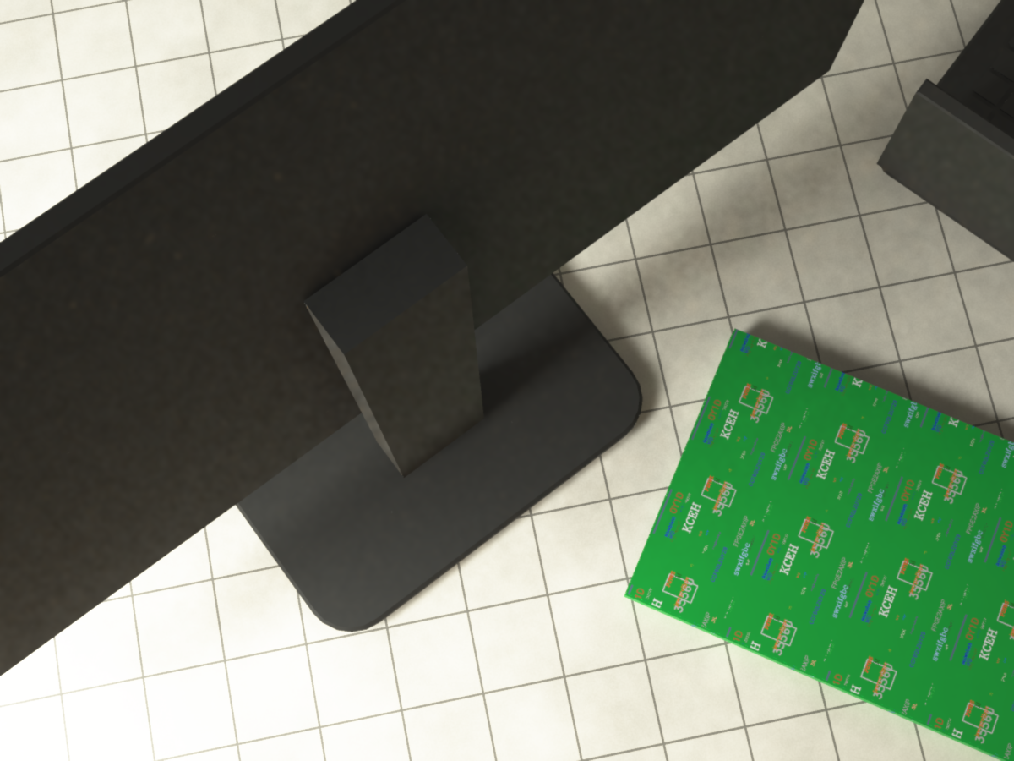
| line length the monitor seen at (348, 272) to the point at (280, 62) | 15 cm |
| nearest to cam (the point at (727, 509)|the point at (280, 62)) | the point at (280, 62) |
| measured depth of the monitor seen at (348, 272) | 50 cm |
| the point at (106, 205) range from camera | 35 cm |
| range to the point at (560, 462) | 75 cm |
